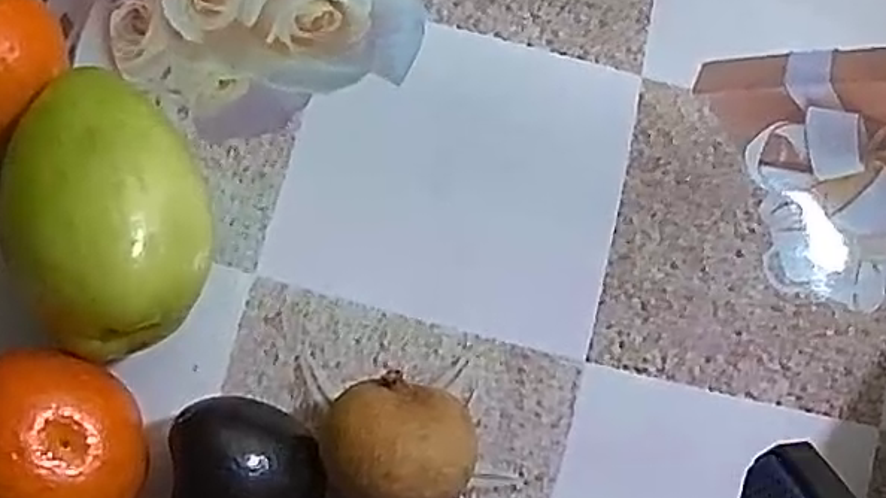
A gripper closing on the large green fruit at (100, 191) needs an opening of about 3.8 cm.
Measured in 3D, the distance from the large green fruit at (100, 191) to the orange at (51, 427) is 4.1 cm.
